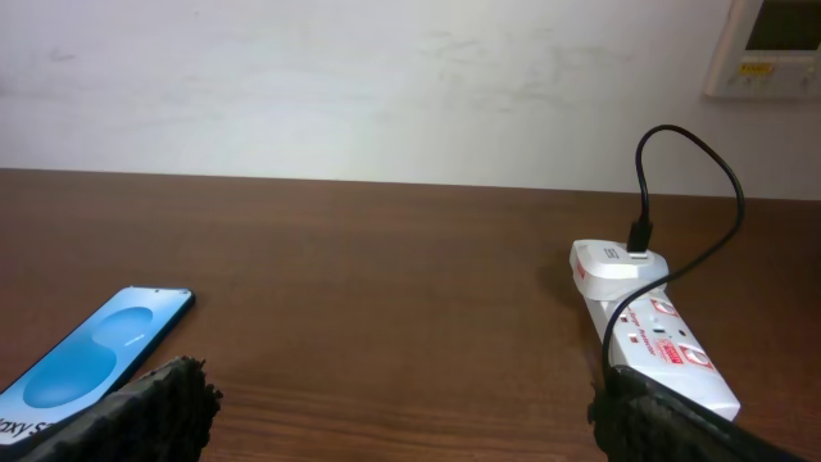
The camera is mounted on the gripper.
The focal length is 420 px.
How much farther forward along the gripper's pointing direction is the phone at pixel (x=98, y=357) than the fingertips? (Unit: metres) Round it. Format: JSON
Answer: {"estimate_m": 0.17}
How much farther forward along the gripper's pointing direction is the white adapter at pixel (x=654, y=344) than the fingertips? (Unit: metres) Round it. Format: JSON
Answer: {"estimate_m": 0.17}
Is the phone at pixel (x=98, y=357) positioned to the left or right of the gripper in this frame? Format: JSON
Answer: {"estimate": "left"}
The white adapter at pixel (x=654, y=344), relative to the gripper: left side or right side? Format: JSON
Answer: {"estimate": "right"}
